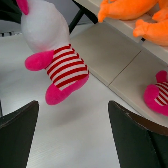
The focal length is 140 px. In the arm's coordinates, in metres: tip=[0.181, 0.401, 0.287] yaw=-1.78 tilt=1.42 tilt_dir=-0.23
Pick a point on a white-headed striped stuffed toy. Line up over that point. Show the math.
White-headed striped stuffed toy: at (52, 52)
Going straight down, the gripper lands at: (59, 142)
Gap right in the image ≈ -0.032 m
Gap up in the image ≈ 0.112 m
Image right, in the arm's axes = (cos(yaw), sin(yaw)) = (cos(-1.78), sin(-1.78)) = (-0.208, -0.978)
Image up, in the arm's axes = (-sin(yaw), cos(yaw)) = (0.978, -0.208)
Move = gap right × image right + gap up × image up = -0.032 × (-0.208, -0.978) + 0.112 × (0.978, -0.208) = (0.116, 0.008) m
Target = tip + move = (0.181, 0.401) + (0.116, 0.008) = (0.297, 0.409) m
Distance to move = √(0.116² + 0.008²) = 0.116 m
Lined up already (within 0.02 m)? 0.116 ≥ 0.02, so no
